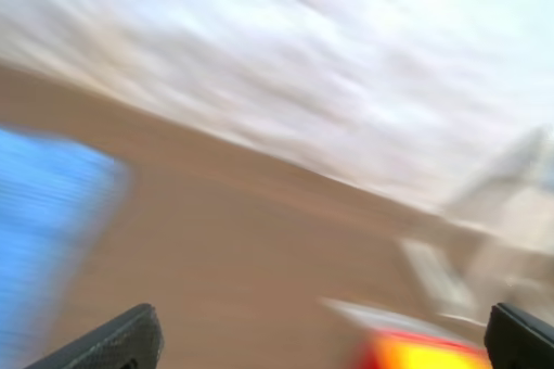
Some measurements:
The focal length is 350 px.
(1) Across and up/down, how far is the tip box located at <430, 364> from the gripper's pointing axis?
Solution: 8.7 centimetres right, 17.6 centimetres down
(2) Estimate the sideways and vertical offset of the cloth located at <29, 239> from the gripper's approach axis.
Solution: 23.9 centimetres left, 8.1 centimetres down
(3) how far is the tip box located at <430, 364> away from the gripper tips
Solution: around 23.5 centimetres
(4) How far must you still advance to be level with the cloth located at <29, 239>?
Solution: around 14.9 centimetres
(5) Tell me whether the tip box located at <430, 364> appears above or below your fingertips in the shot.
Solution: below
